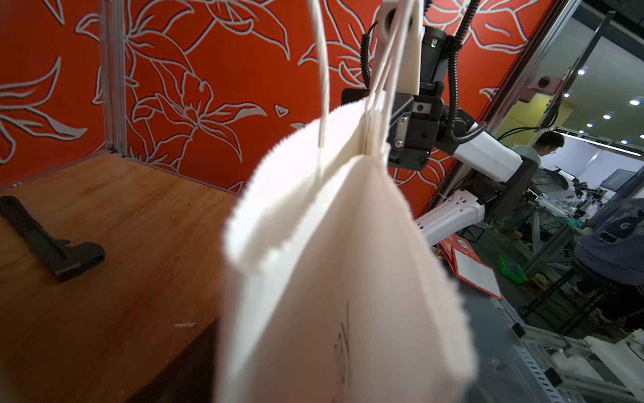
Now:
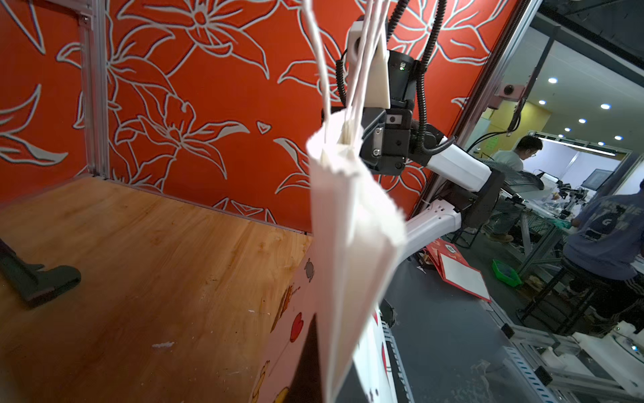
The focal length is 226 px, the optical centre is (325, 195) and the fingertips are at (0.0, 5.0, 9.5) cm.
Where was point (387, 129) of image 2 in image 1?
[413, 119]
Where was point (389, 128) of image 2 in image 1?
[416, 117]
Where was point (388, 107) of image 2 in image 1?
[417, 93]
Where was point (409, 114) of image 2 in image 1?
[439, 103]
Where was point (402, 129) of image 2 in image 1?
[430, 119]
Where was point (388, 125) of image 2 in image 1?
[415, 114]
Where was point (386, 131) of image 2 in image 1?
[412, 121]
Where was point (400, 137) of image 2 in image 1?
[426, 129]
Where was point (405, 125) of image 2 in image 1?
[434, 115]
